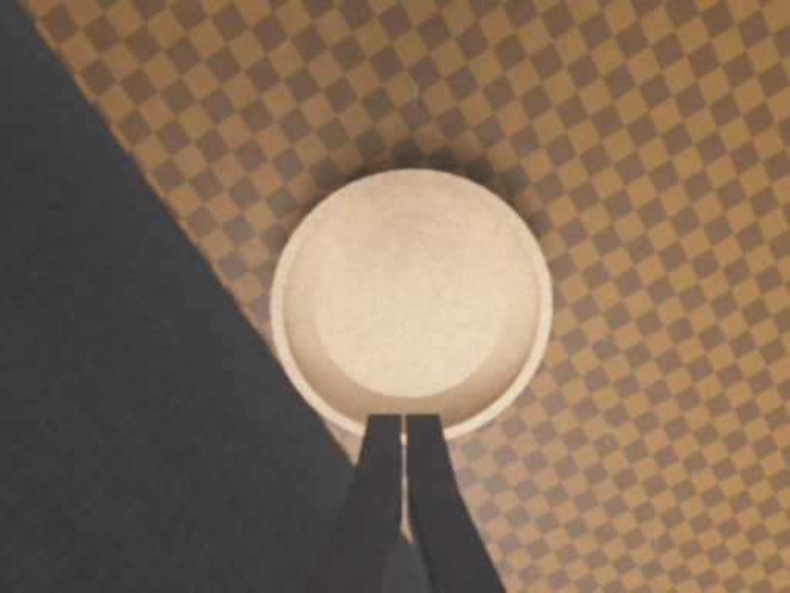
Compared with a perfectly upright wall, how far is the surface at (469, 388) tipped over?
Roughly 45°

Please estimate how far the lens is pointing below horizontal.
Roughly 79°

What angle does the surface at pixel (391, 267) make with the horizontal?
Roughly 0°

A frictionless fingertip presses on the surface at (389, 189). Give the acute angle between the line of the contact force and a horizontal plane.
Roughly 33°

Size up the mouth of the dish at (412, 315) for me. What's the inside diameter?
Roughly 4 inches

